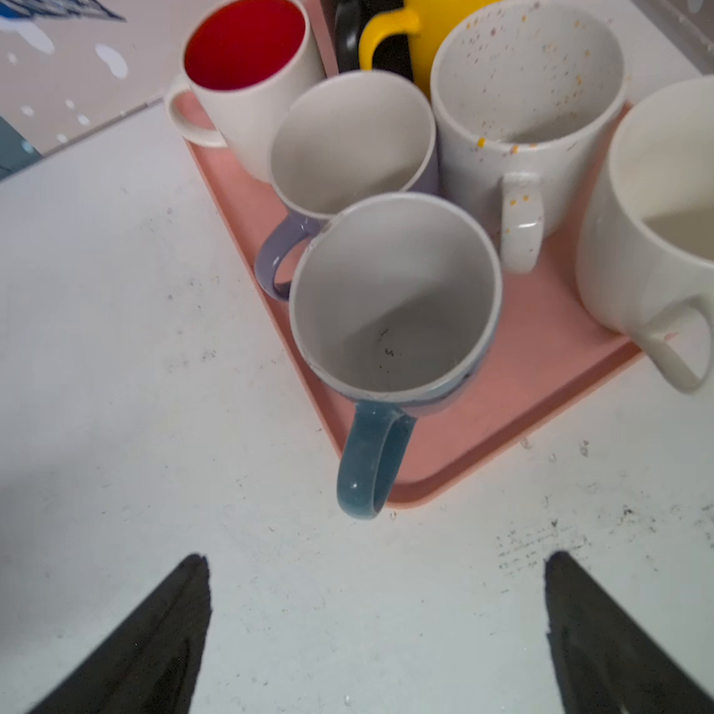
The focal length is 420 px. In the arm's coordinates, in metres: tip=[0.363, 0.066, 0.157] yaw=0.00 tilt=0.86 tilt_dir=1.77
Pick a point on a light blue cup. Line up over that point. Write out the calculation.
Light blue cup: at (415, 258)
Where the gripper would land: (435, 535)
Offset right in the image ≈ 0.003 m
Offset up in the image ≈ 0.117 m
Image right, in the arm's axes = (cos(yaw), sin(yaw)) = (cos(0.00), sin(0.00)) = (1.000, 0.000)
Image up, in the arm's axes = (-sin(yaw), cos(yaw)) = (0.000, 1.000)
Move = offset right * image right + offset up * image up = 0.003 * (1.000, 0.000) + 0.117 * (0.000, 1.000) = (0.003, 0.117) m
Target = tip + move = (0.363, 0.066) + (0.003, 0.117) = (0.366, 0.183) m
Length of the move = sqrt(0.003^2 + 0.117^2) = 0.117 m
Lined up before moving (within 0.02 m)? 0.117 >= 0.02, so no
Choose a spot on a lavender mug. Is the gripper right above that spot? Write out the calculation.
Lavender mug: at (353, 146)
Where the gripper would land: (435, 535)
Offset right in the image ≈ -0.032 m
Offset up in the image ≈ 0.198 m
Image right, in the arm's axes = (cos(yaw), sin(yaw)) = (cos(0.00), sin(0.00)) = (1.000, 0.000)
Image up, in the arm's axes = (-sin(yaw), cos(yaw)) = (0.000, 1.000)
Move = offset right * image right + offset up * image up = -0.032 * (1.000, 0.000) + 0.198 * (0.000, 1.000) = (-0.032, 0.198) m
Target = tip + move = (0.363, 0.066) + (-0.032, 0.198) = (0.331, 0.264) m
Length of the move = sqrt((-0.032)^2 + 0.198^2) = 0.201 m
Lined up (within 0.02 m)? 0.201 >= 0.02, so no
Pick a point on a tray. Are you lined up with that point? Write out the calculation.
Tray: at (553, 355)
Where the gripper would land: (435, 535)
Offset right in the image ≈ 0.072 m
Offset up in the image ≈ 0.090 m
Image right, in the arm's axes = (cos(yaw), sin(yaw)) = (cos(0.00), sin(0.00)) = (1.000, 0.000)
Image up, in the arm's axes = (-sin(yaw), cos(yaw)) = (0.000, 1.000)
Move = offset right * image right + offset up * image up = 0.072 * (1.000, 0.000) + 0.090 * (0.000, 1.000) = (0.072, 0.090) m
Target = tip + move = (0.363, 0.066) + (0.072, 0.090) = (0.435, 0.156) m
Length of the move = sqrt(0.072^2 + 0.090^2) = 0.115 m
Lined up (within 0.02 m)? 0.115 >= 0.02, so no
